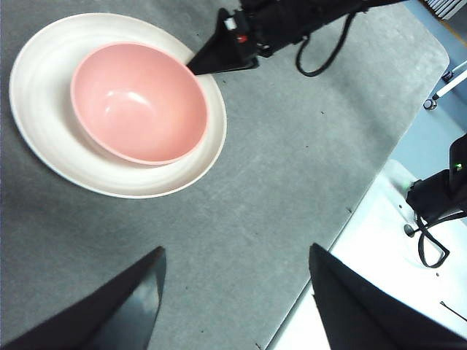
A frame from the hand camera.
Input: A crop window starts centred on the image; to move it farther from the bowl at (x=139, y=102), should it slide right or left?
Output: Right
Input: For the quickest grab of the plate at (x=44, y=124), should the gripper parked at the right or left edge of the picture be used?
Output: Left
